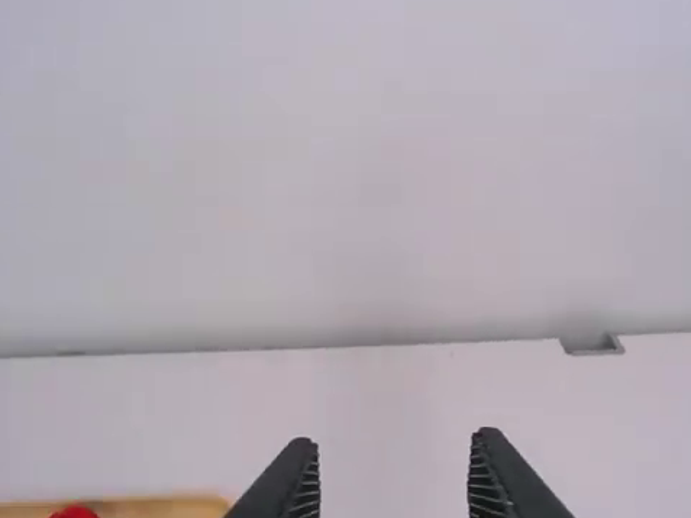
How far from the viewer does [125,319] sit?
2.081 feet

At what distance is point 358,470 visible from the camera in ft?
1.567

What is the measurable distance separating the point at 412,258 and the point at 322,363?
14.6 centimetres

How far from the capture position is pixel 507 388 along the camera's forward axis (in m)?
0.553

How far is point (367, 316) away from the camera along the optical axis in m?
0.632

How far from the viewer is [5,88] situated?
0.510 m

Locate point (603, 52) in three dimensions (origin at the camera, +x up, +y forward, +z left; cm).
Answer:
(18.6, 48.9, -23.2)

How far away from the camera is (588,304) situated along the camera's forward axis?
24.50 inches

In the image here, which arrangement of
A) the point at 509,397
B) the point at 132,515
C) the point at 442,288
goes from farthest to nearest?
the point at 442,288 → the point at 509,397 → the point at 132,515

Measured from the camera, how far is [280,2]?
47.3cm

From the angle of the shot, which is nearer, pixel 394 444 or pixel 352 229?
pixel 394 444

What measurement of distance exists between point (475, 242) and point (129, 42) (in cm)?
37.1

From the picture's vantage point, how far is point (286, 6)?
47.4cm

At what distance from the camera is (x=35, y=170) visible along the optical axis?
1.799 feet

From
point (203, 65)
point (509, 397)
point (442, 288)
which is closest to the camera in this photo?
point (203, 65)

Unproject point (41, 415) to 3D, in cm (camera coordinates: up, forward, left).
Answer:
(-14.9, 55.7, 28.7)

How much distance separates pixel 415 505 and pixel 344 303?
0.780ft

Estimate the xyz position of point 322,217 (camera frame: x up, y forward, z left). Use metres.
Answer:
(0.041, 0.572, 0.022)

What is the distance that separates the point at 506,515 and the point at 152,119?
20.19 inches

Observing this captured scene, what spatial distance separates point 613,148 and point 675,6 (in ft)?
0.435

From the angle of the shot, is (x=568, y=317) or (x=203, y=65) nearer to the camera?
(x=203, y=65)

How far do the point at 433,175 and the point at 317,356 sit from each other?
0.227 m

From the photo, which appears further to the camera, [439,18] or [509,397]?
[509,397]
